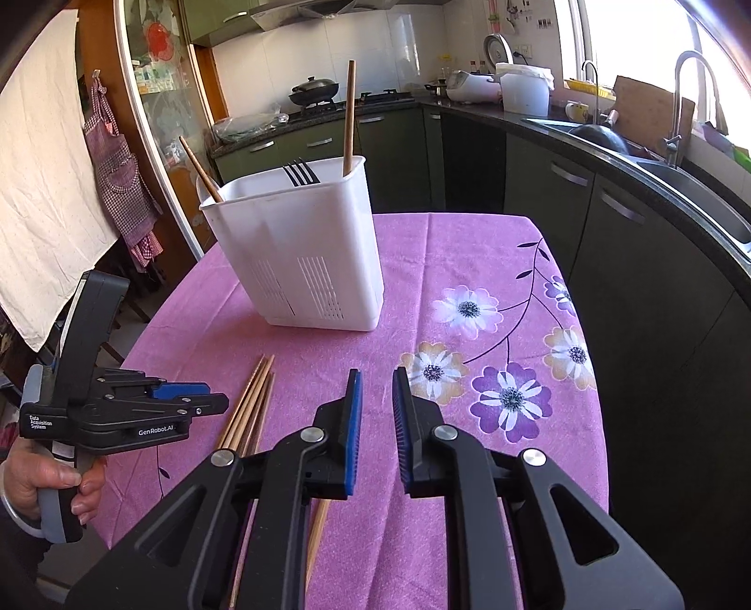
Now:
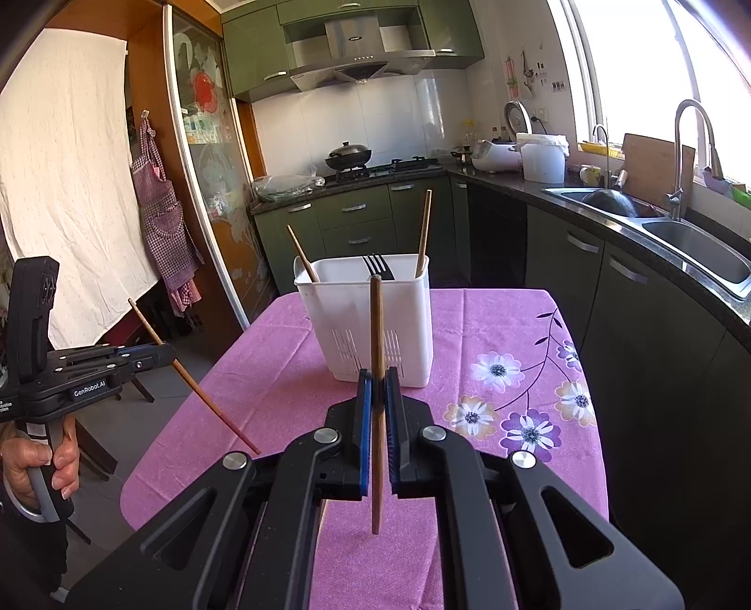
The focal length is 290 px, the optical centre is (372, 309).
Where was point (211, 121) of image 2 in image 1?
[167, 69]
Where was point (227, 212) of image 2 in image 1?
[185, 158]
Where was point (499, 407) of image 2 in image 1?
[470, 359]
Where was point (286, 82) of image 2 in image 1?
[247, 22]
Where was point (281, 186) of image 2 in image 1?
[243, 127]
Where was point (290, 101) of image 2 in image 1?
[253, 41]
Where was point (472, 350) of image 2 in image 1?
[436, 283]
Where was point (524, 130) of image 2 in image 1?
[504, 61]
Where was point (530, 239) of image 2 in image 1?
[509, 170]
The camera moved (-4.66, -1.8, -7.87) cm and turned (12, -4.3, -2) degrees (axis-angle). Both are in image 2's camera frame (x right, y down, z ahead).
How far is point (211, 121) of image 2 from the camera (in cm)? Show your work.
Same point in image 1: (167, 69)
Lens distortion: too large to triangulate
Estimated depth ≈ 119.5 cm
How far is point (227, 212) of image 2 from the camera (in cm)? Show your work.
Same point in image 1: (185, 158)
Lens distortion: too large to triangulate
Estimated depth ≈ 139.1 cm
